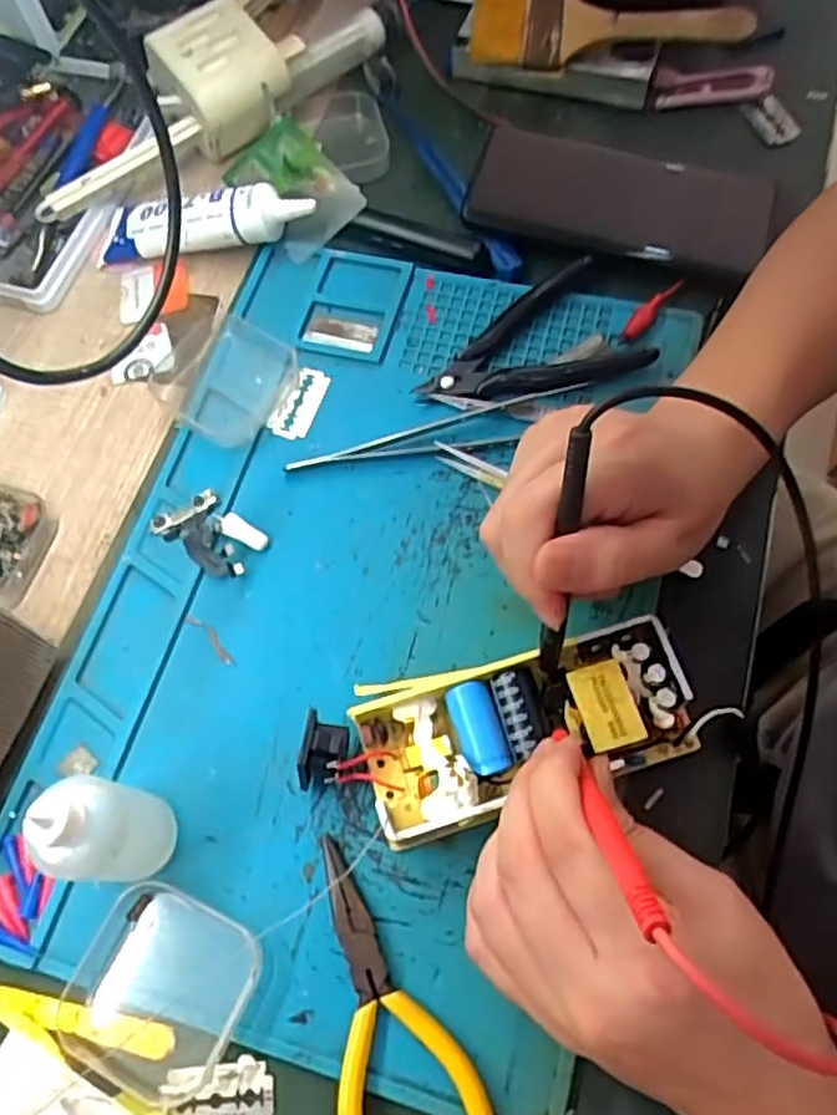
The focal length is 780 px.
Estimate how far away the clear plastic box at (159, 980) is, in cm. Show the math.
Edges: (207, 905), (109, 1082)
True size ≈ 7.7 cm
Apparent size = √((207 − 109)² + (1082 − 905)²) = 202 px
Depth = focal length × true size / apparent size = 780 × 7.7 / 202 = 29.7 cm
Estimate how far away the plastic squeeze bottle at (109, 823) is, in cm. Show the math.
Edges: (21, 829), (178, 829)
True size ≈ 5.8 cm
Apparent size = 178 − 21 = 157 px
Depth = focal length × true size / apparent size = 780 × 5.8 / 157 = 28.8 cm
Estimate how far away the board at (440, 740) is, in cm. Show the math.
Edges: (364, 782), (684, 673)
True size ≈ 13.9 cm
Apparent size = √((684 − 364)² + (782 − 673)²) = 338 px
Depth = focal length × true size / apparent size = 780 × 13.9 / 338 = 32.1 cm
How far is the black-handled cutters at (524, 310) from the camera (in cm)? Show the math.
Edges: (417, 391), (592, 262)
True size ≈ 11.3 cm
Apparent size = √((592 − 417)² + (391 − 262)²) = 217 px
Depth = focal length × true size / apparent size = 780 × 11.3 / 217 = 40.6 cm
